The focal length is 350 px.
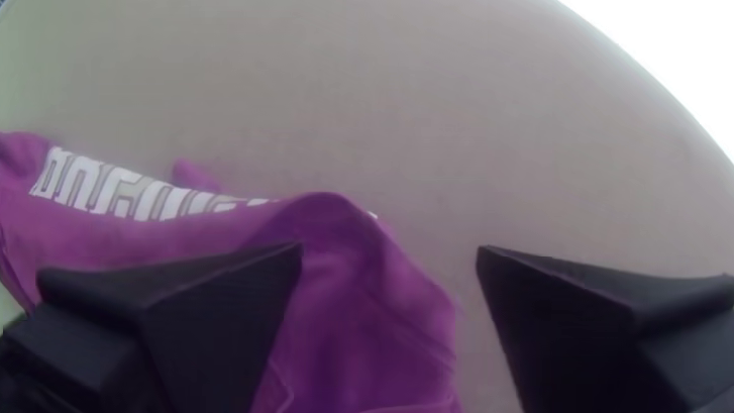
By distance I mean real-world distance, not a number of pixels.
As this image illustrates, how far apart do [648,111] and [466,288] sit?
20.0 centimetres

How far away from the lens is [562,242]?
184 millimetres

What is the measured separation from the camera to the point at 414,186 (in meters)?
0.19

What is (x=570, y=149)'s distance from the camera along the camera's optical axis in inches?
7.64

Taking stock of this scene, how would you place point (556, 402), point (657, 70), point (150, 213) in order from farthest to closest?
point (657, 70)
point (150, 213)
point (556, 402)

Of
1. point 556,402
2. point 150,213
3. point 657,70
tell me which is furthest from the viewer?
point 657,70

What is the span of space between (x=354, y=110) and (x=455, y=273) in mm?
111

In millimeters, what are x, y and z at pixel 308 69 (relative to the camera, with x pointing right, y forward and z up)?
(-39, 209, 87)

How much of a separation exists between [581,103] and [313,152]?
0.600 ft

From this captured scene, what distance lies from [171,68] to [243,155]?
0.333 ft

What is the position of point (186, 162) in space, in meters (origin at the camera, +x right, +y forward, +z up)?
(-0.110, 0.190, 0.024)

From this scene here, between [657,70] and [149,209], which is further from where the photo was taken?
[657,70]

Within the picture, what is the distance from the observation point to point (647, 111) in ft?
0.65

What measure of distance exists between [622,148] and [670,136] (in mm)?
63

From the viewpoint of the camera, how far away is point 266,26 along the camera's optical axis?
0.712 feet

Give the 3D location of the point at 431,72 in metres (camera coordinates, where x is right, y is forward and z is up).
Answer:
(0.041, 0.206, 0.085)

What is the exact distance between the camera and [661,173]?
0.616 ft

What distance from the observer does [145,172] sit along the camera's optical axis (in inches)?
7.89

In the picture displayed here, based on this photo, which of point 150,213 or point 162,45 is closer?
point 150,213

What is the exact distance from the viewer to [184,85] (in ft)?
0.69

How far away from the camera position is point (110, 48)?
0.732 ft

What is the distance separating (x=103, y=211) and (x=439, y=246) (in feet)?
0.67
